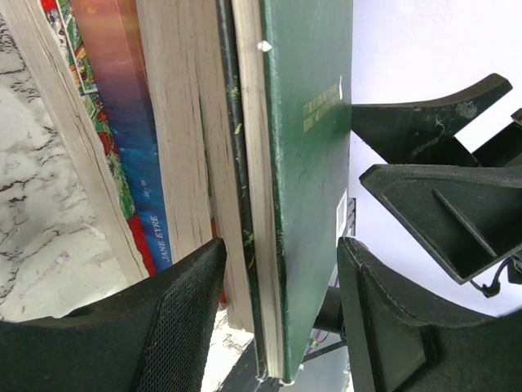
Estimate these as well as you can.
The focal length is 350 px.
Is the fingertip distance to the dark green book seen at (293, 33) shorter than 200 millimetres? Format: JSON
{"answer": true}
